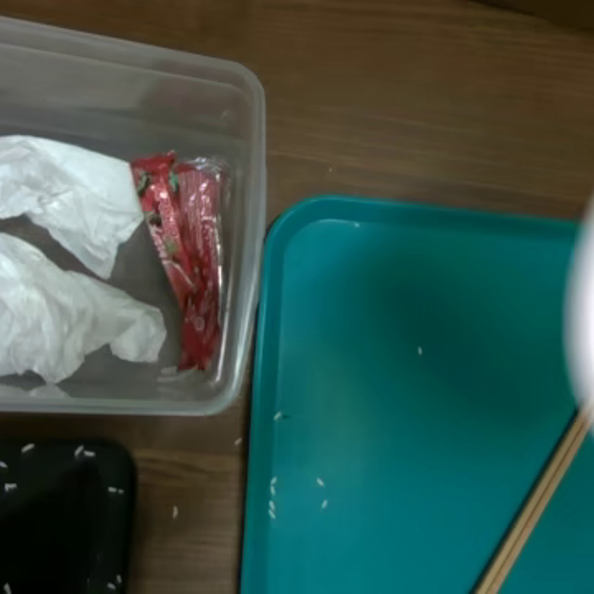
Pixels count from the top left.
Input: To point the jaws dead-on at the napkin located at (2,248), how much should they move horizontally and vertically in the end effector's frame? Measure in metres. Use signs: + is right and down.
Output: (-0.210, 0.038)
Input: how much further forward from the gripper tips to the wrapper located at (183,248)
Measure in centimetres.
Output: 24.5
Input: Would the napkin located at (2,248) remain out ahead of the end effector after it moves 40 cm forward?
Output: Nope
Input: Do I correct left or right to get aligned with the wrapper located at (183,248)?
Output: left
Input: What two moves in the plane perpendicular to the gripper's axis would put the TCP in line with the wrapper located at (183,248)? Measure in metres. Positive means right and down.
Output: (-0.113, 0.048)
